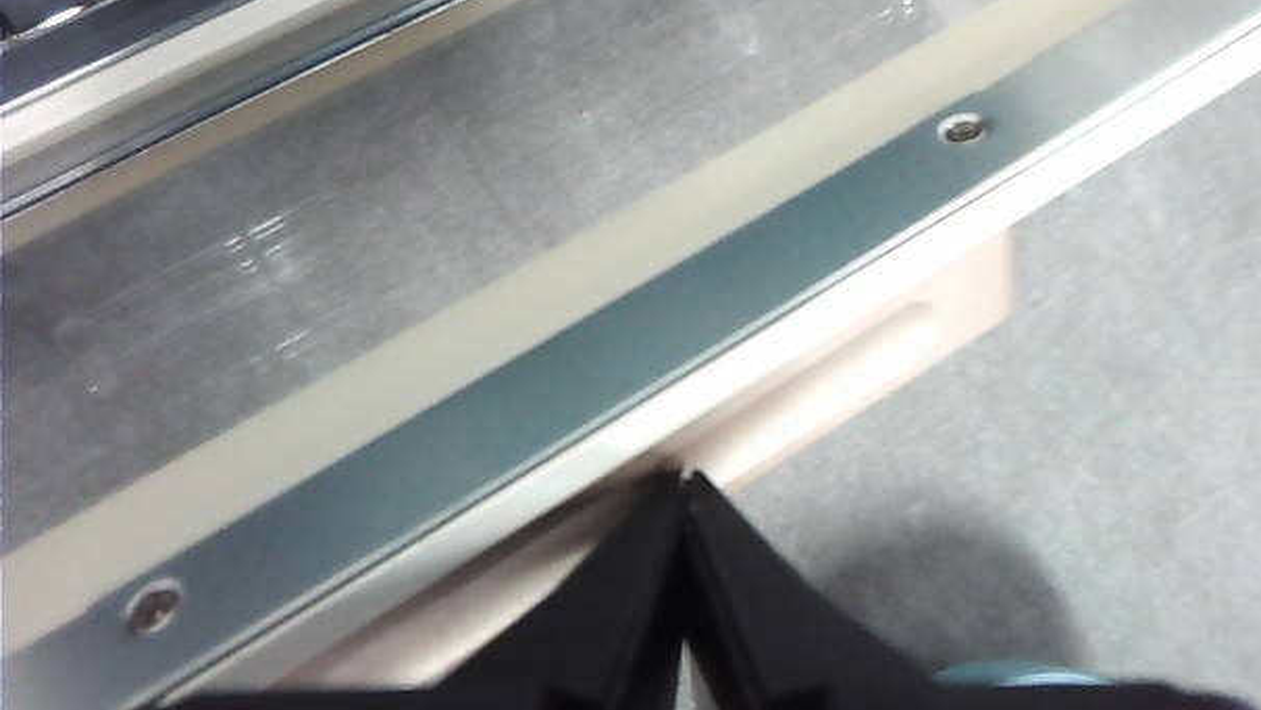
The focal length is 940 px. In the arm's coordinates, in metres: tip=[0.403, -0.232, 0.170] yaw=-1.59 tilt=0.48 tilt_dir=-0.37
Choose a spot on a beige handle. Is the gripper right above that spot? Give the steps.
Beige handle: at (875, 363)
Where the gripper would land: (591, 461)
Error right in the picture: about 0.031 m
Error up in the picture: about 0.024 m
Picture right, in the arm's axes = (cos(yaw), sin(yaw)) = (cos(-1.59), sin(-1.59)) = (-0.019, -1.000)
Picture up, in the arm's axes = (-sin(yaw), cos(yaw)) = (1.000, -0.019)
Move = error right * picture right + error up * picture up = 0.031 * (-0.019, -1.000) + 0.024 * (1.000, -0.019) = (0.023, -0.031) m
New position = tip + move = (0.403, -0.232) + (0.023, -0.031) = (0.426, -0.263) m
Distance to move = sqrt(0.023^2 + (-0.031)^2) = 0.039 m
Lined up (within 0.02 m)? 0.039 >= 0.02, so no
